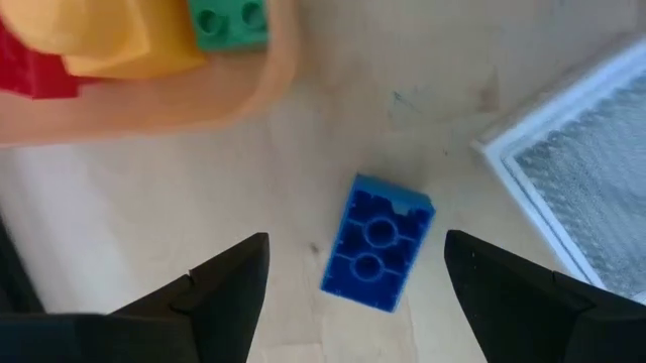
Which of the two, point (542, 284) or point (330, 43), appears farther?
point (330, 43)

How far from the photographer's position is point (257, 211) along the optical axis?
154 mm

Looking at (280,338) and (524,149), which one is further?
(280,338)

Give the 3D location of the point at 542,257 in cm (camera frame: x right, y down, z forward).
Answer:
(9.5, 3.2, 14.2)

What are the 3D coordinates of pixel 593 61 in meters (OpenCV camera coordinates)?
(0.098, -0.045, 0.118)

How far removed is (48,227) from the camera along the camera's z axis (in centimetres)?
17.3

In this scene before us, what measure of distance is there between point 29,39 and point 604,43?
0.183 metres

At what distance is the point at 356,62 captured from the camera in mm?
130

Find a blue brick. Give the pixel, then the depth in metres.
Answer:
(377, 241), 0.129 metres

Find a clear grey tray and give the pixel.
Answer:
(565, 152)

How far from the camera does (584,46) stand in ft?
0.385

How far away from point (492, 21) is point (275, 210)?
0.116 meters

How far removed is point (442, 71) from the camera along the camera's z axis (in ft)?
0.414

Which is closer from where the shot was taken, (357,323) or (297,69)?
(297,69)

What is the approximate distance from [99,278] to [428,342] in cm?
17.9

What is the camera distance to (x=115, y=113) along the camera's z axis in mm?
149

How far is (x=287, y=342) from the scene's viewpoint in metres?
0.173

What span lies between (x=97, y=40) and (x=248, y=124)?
6.1 centimetres

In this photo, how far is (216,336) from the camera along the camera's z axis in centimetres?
6.8
